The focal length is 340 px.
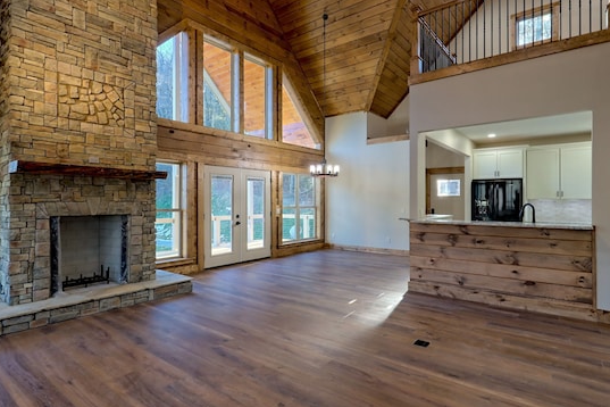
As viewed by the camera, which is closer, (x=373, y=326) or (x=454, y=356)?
(x=454, y=356)

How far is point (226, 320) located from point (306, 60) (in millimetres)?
6704

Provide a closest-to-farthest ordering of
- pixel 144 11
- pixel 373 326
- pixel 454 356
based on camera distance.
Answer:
pixel 454 356 < pixel 373 326 < pixel 144 11

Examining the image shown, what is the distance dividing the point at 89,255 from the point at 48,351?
2.09 m

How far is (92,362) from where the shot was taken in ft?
9.47

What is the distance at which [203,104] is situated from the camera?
21.7ft

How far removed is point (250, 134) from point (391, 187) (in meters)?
3.57

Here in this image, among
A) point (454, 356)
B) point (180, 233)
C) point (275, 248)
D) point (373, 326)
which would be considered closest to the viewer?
point (454, 356)

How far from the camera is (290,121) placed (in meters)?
8.97

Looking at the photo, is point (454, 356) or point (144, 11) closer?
point (454, 356)

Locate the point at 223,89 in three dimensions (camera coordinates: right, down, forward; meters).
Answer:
(-1.71, -2.39, 7.16)

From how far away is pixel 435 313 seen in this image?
162 inches

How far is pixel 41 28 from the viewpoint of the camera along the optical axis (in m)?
3.93

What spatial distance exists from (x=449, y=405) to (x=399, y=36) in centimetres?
708

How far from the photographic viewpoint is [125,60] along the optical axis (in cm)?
468

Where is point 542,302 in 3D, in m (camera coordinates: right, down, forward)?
(2.79, 1.17, 4.11)

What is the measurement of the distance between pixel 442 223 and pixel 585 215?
376cm

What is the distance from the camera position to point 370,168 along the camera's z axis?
28.5 ft

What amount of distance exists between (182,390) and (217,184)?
4.73m

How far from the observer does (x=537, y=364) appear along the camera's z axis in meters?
2.85

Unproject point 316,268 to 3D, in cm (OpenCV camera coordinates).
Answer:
(21, 126, 666)

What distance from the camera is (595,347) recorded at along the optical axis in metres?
3.18
